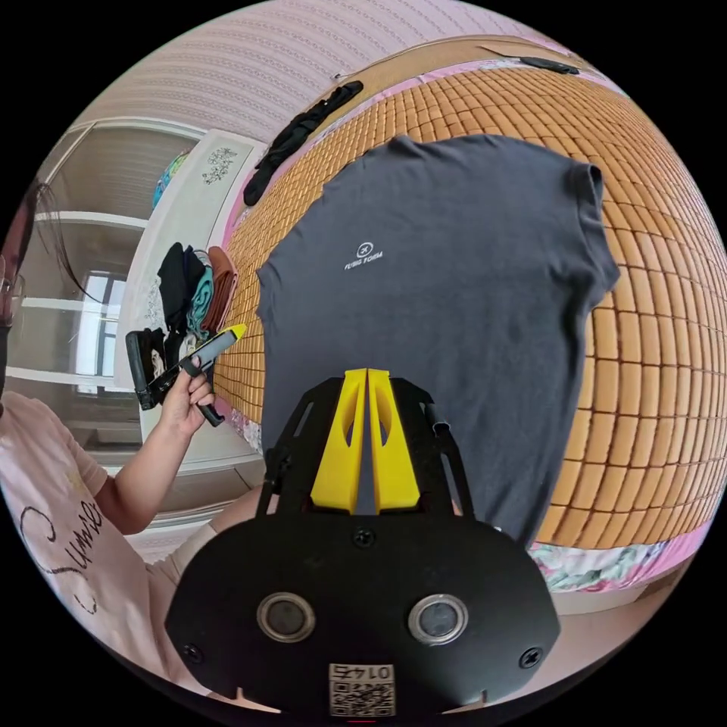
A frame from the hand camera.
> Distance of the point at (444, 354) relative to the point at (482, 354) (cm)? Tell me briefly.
About 3.4 centimetres apart.
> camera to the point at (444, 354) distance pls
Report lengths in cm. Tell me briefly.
Close to 18.3 centimetres.
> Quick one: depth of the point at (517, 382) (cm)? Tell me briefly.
The depth is 14.1 centimetres.
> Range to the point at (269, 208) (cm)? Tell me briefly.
Around 55.2 centimetres.
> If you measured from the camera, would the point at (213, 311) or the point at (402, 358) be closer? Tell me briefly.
Looks like the point at (402, 358).
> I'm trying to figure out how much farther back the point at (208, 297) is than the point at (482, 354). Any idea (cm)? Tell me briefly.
41.4 centimetres, approximately.
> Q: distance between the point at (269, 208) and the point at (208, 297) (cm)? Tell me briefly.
My estimate is 36.3 centimetres.
